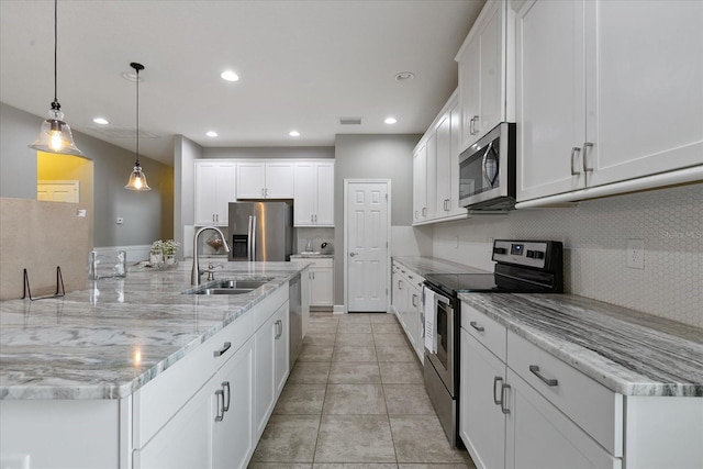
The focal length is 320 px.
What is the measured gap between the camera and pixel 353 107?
4012 millimetres

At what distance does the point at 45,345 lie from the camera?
0.90m

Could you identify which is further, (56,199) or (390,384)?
(56,199)

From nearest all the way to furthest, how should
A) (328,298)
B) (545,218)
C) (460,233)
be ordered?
(545,218)
(460,233)
(328,298)

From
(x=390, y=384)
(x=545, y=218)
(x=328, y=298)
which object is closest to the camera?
(x=545, y=218)

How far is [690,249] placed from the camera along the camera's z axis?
3.73ft

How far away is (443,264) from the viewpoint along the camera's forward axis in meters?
3.72

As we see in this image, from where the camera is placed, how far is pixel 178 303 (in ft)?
4.72

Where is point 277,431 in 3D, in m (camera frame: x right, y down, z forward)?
(-0.46, 1.23, 2.02)

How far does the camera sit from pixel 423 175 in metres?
4.04

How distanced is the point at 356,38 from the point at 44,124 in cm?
222

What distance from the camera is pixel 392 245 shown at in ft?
16.6

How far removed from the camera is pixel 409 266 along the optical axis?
3457 millimetres

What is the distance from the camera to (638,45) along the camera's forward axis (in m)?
0.95

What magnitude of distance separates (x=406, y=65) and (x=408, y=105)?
97 centimetres

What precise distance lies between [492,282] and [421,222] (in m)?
2.22

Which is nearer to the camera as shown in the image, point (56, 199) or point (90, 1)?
point (90, 1)

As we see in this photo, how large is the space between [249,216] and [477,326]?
4309mm

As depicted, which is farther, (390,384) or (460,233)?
(460,233)

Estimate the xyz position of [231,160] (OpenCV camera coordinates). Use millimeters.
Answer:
(-2063, -1262, 5551)

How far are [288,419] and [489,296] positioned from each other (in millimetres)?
1535

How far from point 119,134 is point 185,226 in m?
1.80

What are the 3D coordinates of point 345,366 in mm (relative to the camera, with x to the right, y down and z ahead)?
(-56, 1226, 3010)
